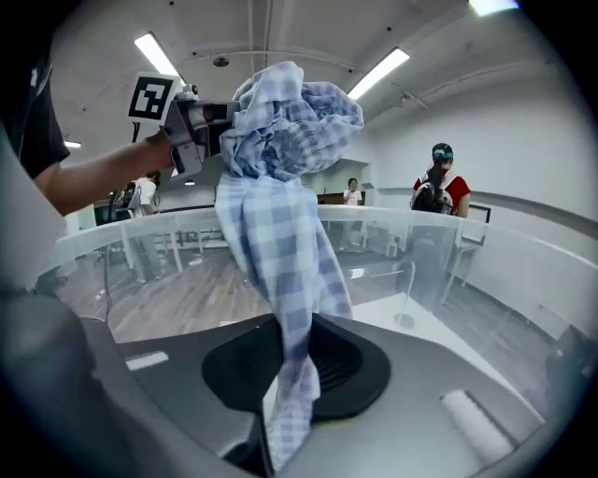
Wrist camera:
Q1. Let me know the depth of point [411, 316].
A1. 33 centimetres.

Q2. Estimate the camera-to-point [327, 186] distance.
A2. 584 centimetres.

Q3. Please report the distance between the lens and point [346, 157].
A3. 298 centimetres.

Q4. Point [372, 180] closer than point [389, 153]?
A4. No.

